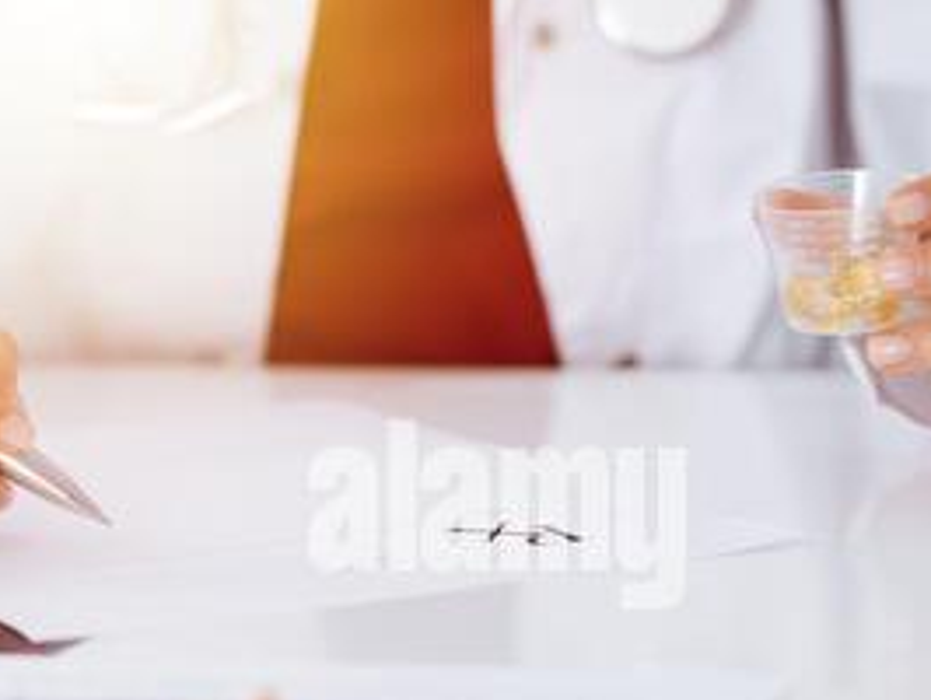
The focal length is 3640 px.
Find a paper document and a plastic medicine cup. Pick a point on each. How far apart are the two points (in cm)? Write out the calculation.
Paper document: pixel (211, 530), depth ~ 103.0 cm
Plastic medicine cup: pixel (831, 250), depth ~ 105.6 cm
Offset across the image ~ 19.5 cm
Depth offset = 105.6 - 103.0 = 2.6 cm
Total distance = sqrt(offset across the image**2 + depth offset**2) = sqrt(19.5**2 + 2.6**2) = 19.7 cm
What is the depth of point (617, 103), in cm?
134.4
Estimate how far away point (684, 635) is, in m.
0.915
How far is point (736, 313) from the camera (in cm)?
136.5
